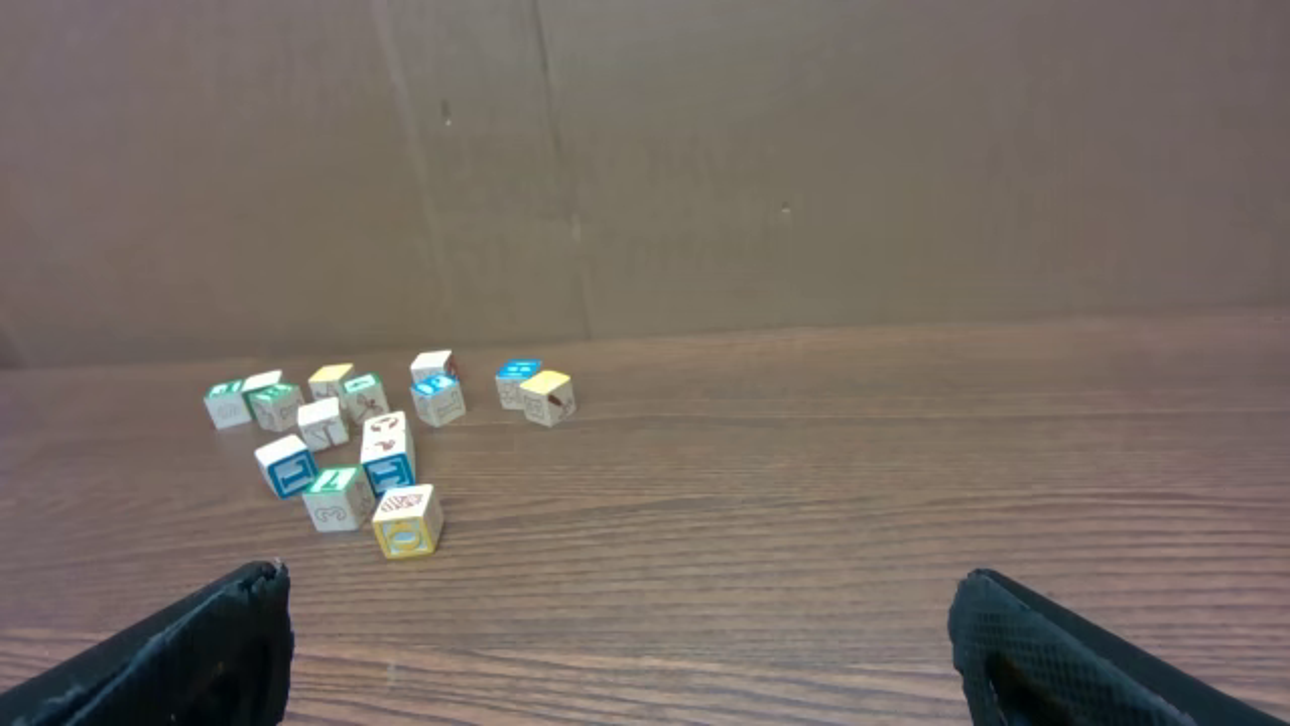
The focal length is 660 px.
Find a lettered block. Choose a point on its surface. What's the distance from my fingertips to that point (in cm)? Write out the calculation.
Where the fingertips would meet: at (637, 600), depth ≈ 9.5 cm
Lettered block: at (436, 394), depth ≈ 52.2 cm
Ahead = object depth - fingertip depth = 52.2 - 9.5 = 42.7 cm
Right of the fingertips ≈ -16.1 cm
Down from the fingertips ≈ -0.8 cm
Distance = √(ahead² + right² + down²) = √(42.7² + (-16.1)² + (-0.8)²) = 45.6 cm
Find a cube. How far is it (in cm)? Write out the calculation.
Location: (337, 497)
Opposite edges: (326, 471), (353, 530)
Apparent size = √((353 - 326)² + (530 - 471)²) = 65 px
Actual size ≈ 4.2 cm
Distance = focal length × actual size / apparent size = 660 × 4.2 / 65 = 42.6 cm
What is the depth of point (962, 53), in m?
0.497
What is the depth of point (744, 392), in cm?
52.0
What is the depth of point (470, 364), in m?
0.639
